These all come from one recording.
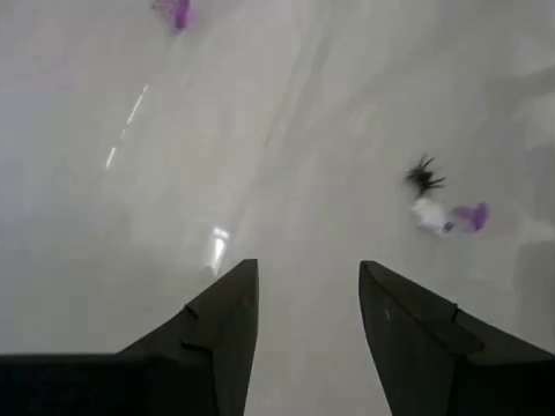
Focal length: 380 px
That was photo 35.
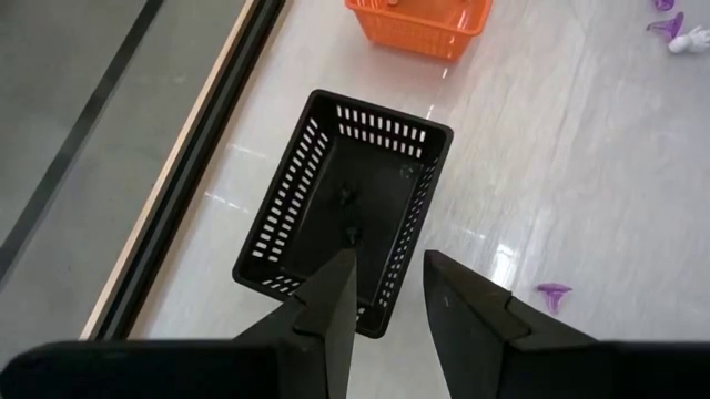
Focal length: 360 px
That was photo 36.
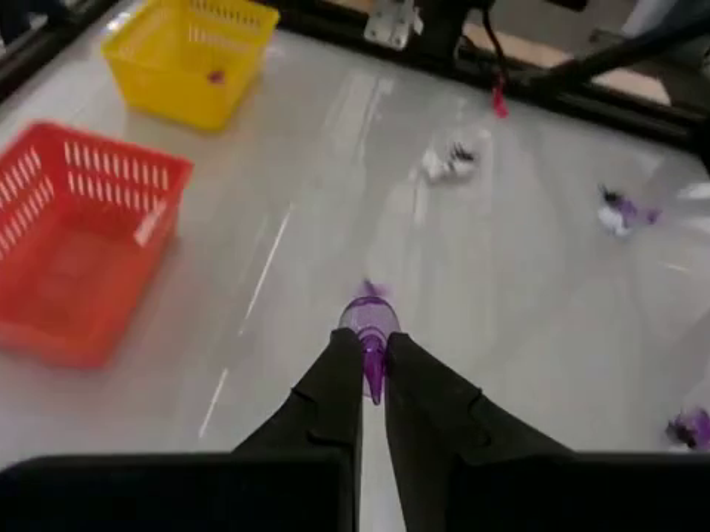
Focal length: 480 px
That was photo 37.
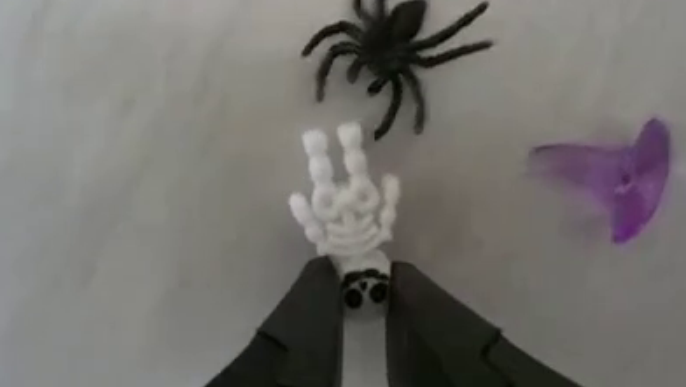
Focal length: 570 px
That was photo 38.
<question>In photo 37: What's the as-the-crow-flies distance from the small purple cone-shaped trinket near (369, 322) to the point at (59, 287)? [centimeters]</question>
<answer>27.3 cm</answer>
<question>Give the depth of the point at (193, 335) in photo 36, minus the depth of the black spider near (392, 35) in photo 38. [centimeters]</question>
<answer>19.9 cm</answer>
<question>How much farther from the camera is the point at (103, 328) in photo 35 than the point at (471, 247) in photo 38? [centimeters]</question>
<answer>9.1 cm</answer>
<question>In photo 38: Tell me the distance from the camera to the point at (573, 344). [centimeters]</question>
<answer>11.4 cm</answer>
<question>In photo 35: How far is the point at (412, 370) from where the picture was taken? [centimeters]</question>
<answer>7.4 cm</answer>
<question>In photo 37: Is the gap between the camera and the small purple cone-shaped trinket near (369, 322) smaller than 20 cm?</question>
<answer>yes</answer>
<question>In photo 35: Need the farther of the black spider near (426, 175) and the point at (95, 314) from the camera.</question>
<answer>the black spider near (426, 175)</answer>
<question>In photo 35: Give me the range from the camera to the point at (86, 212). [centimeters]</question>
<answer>20.5 cm</answer>
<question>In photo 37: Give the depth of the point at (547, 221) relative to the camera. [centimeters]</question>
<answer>46.3 cm</answer>
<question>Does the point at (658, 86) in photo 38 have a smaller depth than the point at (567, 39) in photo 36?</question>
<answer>yes</answer>
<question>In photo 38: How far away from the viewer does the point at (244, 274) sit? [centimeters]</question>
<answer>10.1 cm</answer>
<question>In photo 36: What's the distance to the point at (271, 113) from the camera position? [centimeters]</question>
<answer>33.9 cm</answer>
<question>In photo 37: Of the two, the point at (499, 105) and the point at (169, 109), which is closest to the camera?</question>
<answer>the point at (169, 109)</answer>
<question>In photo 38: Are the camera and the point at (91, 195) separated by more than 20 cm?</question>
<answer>no</answer>
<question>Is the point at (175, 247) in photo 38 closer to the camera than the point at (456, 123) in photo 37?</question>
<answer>yes</answer>
